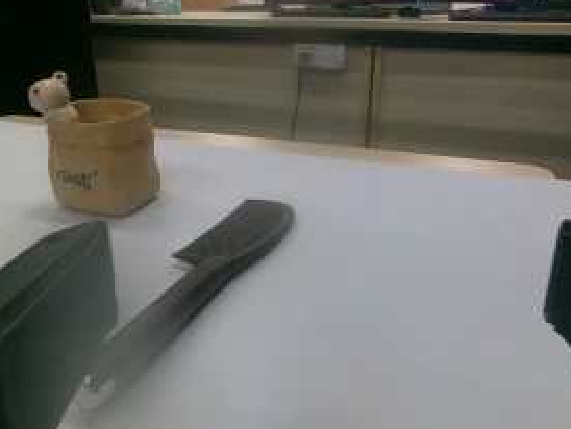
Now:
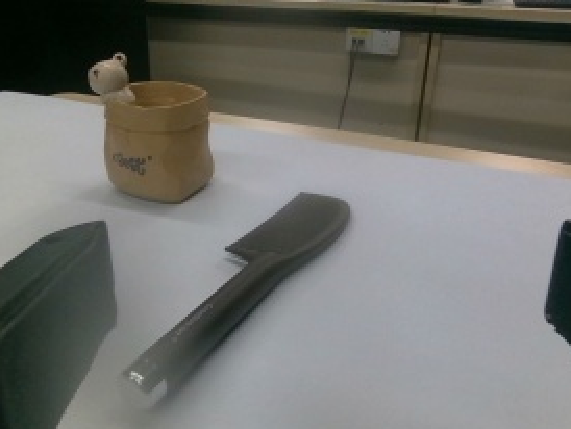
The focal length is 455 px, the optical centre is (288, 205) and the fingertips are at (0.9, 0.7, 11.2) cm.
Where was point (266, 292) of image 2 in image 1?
[213, 293]
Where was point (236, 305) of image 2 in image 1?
[183, 305]
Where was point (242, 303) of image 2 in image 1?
[190, 303]
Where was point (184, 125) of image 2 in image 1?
[128, 140]
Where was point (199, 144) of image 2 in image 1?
[144, 157]
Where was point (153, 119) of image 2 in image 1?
[96, 135]
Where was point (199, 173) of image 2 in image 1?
[145, 186]
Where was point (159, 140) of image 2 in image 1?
[104, 155]
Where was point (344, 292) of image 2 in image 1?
[289, 288]
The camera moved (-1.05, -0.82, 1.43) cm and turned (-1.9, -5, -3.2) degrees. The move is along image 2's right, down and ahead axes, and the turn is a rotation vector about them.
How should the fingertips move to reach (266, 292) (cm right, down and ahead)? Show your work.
Match in image 1: (213, 293)
Lens distortion: small
Without the rotation = (213, 293) rotated by (1.9, 5, 3.2) degrees = (249, 273)
Disparity in y = 273 - 292 = -19 px
Pixels from centre = 273 - 205 = 68 px
Depth = (focal length * move down - pixels from centre * move ahead) / disparity = (455 * (-0.82) - 68 * 1.43) / (-19) = (-373.1 - 97.24) / (-19) = -470.34 / (-19) = 24.8 cm
Right of the camera = (x - centre x) * depth / focal length = (266 - 288) * 24.8 / 455 = -1.2 cm
Down from the camera = (y - centre y) * depth / focal length = (292 - 205) * 24.8 / 455 = 4.7 cm
From the fingertips = (right, down, depth) - fingertips = (-1.2, 4.7, 24.8) - (0.9, 0.7, 11.2) = (-2.1, 4.0, 13.6) cm
If I closed now, would that point be between the fingertips? no
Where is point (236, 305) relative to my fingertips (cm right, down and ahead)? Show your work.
Match in image 1: (183, 305)
Lens distortion: small
Without the rotation = (183, 305) rotated by (1.9, 5, 3.2) degrees = (220, 283)
Disparity in y = 283 - 305 = -22 px
Pixels from centre = 283 - 205 = 78 px
Depth = (focal length * move down - pixels from centre * move ahead) / disparity = (455 * (-0.82) - 78 * 1.43) / (-22) = (-373.1 - 111.54) / (-22) = -484.64 / (-22) = 22.0 cm
Right of the camera = (x - centre x) * depth / focal length = (236 - 288) * 22.0 / 455 = -2.5 cm
Down from the camera = (y - centre y) * depth / focal length = (305 - 205) * 22.0 / 455 = 4.8 cm
From the fingertips = (right, down, depth) - fingertips = (-2.5, 4.8, 22.0) - (0.9, 0.7, 11.2) = (-3.4, 4.1, 10.8) cm
If I closed now, would that point be between the fingertips? no
